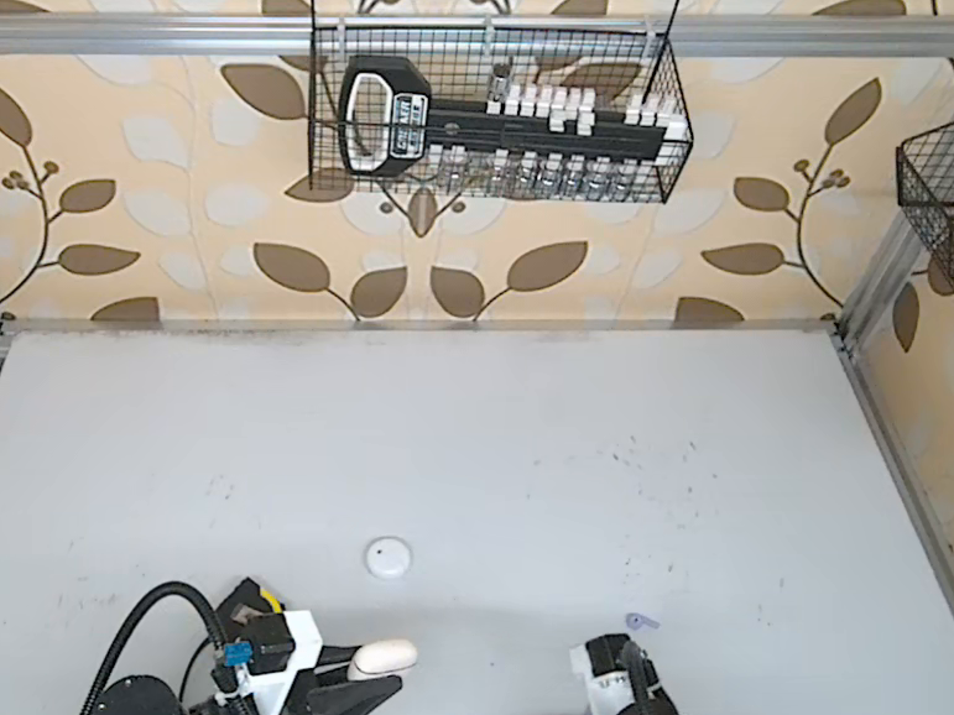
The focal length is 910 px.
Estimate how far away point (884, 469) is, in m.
1.080
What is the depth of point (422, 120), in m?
0.846
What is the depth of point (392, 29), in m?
0.914
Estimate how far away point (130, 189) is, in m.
1.094
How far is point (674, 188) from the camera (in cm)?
89.0
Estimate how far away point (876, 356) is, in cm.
123.9
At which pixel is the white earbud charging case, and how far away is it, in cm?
(387, 557), 98.4 cm
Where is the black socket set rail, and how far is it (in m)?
(390, 125), 0.857 m
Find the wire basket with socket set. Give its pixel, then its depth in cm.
(417, 94), 82.6 cm
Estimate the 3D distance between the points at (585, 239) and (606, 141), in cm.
32.7
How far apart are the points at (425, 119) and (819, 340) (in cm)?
68.9
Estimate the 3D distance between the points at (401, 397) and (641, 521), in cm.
34.9
